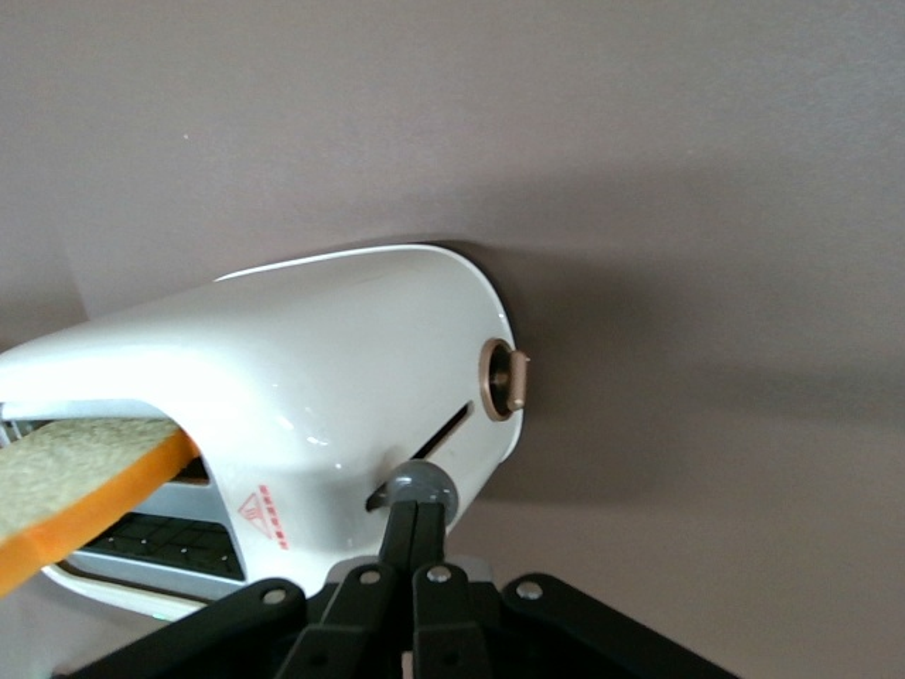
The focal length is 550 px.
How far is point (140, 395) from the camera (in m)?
0.181
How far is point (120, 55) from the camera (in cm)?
35.1
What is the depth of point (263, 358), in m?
0.173
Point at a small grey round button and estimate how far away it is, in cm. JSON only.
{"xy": [419, 483], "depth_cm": 16.4}
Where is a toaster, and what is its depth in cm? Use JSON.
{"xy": [340, 354], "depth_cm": 18.7}
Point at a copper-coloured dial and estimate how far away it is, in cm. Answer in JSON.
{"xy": [502, 379], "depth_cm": 25.8}
